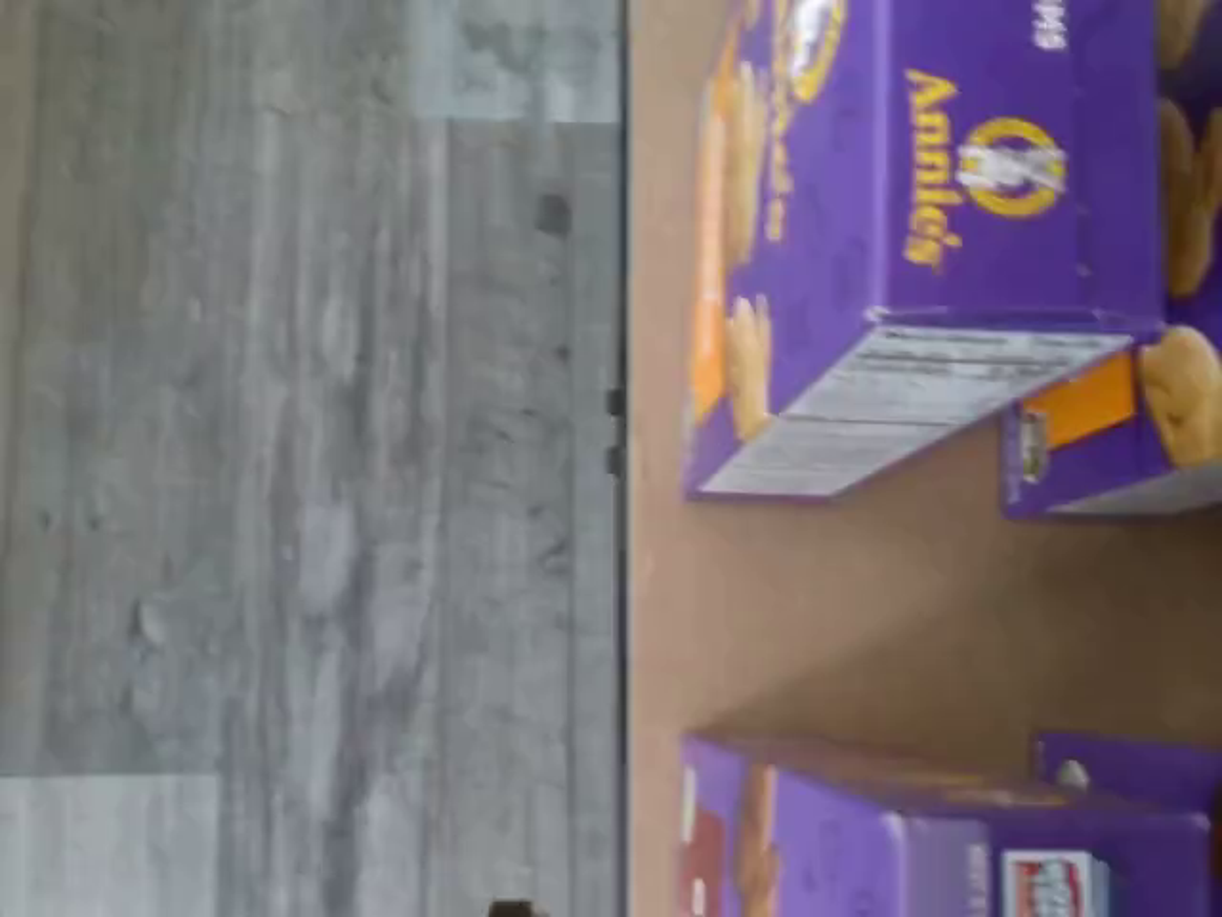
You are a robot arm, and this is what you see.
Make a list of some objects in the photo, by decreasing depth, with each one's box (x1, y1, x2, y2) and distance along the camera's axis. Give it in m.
- purple cracker box: [1002, 4, 1222, 518], 0.297 m
- purple cracker box: [1035, 732, 1222, 917], 0.291 m
- purple cracker box: [678, 737, 1209, 917], 0.203 m
- purple cracker box: [684, 0, 1163, 499], 0.175 m

